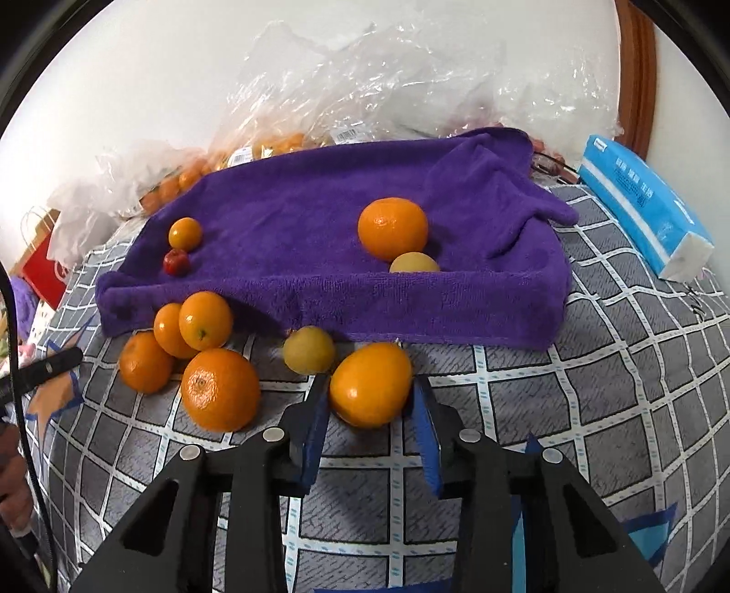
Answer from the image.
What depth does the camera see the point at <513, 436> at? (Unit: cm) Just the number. 10.3
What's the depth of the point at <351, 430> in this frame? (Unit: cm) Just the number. 11.6
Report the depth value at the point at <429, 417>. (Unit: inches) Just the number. 3.4
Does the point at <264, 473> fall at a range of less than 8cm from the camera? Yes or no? Yes.
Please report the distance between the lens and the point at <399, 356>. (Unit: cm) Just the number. 11.5
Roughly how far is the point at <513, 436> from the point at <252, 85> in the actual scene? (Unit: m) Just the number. 0.460
